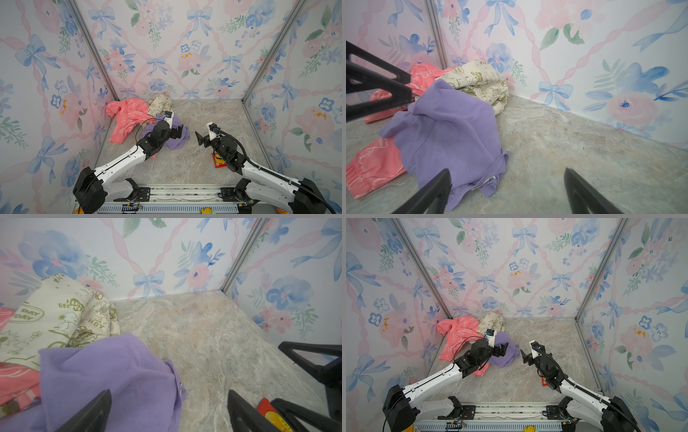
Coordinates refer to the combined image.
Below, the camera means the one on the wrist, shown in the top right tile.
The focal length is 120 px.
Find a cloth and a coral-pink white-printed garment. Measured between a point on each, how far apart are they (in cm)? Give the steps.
Cloth: at (449, 133), depth ≈ 28.5 cm
Coral-pink white-printed garment: at (373, 166), depth ≈ 27.8 cm
Difference across the image ≈ 18.8 cm
Depth difference = 28.5 - 27.8 = 0.7 cm
Distance = sqrt(difference across the image^2 + depth difference^2) = sqrt(18.8^2 + 0.7^2) = 18.8 cm
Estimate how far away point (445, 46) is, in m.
0.72
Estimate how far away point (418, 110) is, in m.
0.29
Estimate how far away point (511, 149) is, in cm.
36.6
